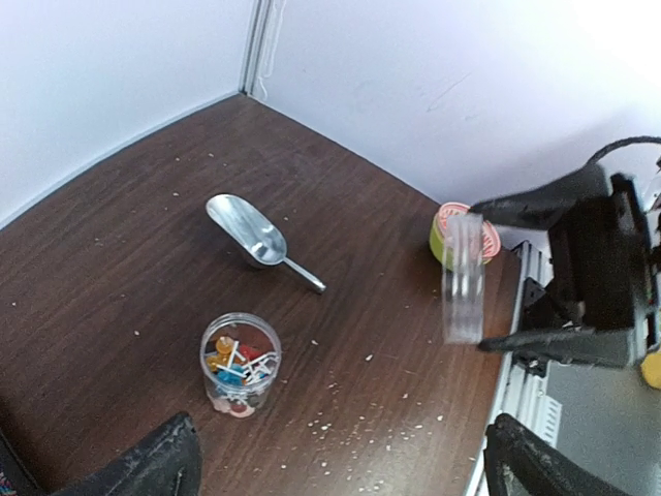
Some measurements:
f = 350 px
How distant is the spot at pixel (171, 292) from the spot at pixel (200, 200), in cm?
approximately 16.1 cm
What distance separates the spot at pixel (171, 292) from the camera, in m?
approximately 0.381 m
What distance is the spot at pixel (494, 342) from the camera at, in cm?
approximately 14.8 cm
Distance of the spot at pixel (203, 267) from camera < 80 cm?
yes
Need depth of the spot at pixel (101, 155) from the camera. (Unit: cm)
approximately 47.7 cm
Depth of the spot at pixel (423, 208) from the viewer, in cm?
approximately 62.4 cm
